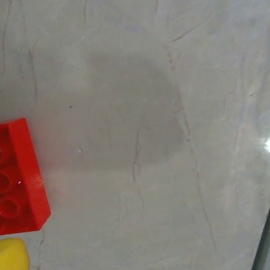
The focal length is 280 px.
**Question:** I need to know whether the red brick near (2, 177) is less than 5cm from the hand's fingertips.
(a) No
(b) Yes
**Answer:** (a)

